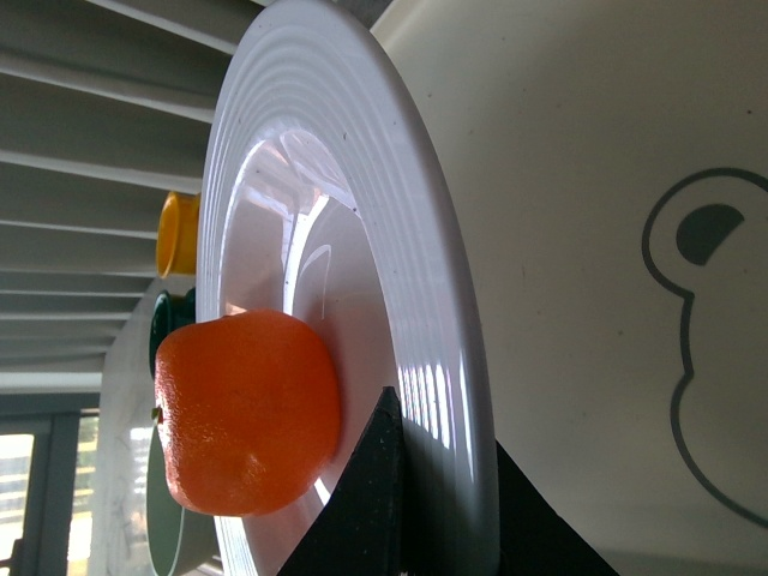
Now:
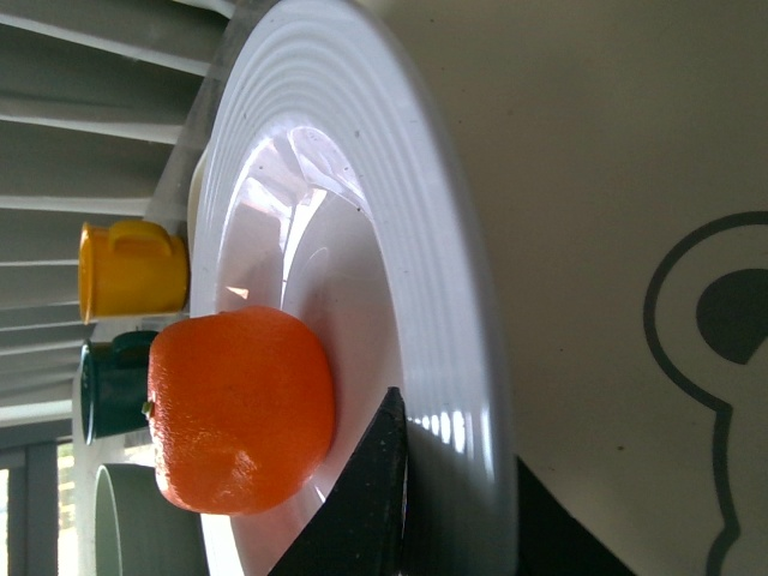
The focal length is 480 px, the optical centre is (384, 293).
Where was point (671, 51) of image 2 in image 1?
[672, 67]
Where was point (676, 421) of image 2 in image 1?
[658, 308]
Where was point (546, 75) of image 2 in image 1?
[587, 81]
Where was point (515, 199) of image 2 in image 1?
[558, 167]
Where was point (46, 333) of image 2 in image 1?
[94, 302]
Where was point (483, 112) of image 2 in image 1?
[539, 106]
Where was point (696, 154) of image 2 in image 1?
[683, 133]
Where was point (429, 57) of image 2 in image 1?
[500, 65]
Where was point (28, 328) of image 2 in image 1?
[80, 295]
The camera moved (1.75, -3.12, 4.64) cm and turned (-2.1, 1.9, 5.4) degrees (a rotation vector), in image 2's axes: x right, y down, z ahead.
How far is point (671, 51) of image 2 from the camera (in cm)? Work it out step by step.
In image 1: (672, 67)
Lens distortion: small
Corrected for the turn = (672, 67) rotated by (2.1, -1.9, -5.4) degrees = (633, 24)
Disparity in x = 633 - 671 = -38 px
Pixels from centre = 633 - 384 = 249 px
Depth = (focal length × move right - pixels from centre × move ahead) / disparity = (480 × 1.75 - 249 × 4.64) / (-38) = (840 - 1155.36) / (-38) = -315.36 / (-38) = 8.3 cm
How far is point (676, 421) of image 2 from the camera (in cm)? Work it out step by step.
In image 1: (658, 308)
Lens distortion: small
Corrected for the turn = (658, 308) rotated by (2.1, -1.9, -5.4) degrees = (637, 266)
Disparity in y = 266 - 421 = -155 px
Pixels from centre = 266 - 293 = -27 px
Depth = (focal length × move down - pixels from centre × move ahead) / disparity = (480 × (-3.12) - (-27) × 4.64) / (-155) = (-1497.6 - (-125.28)) / (-155) = -1372.32 / (-155) = 8.9 cm
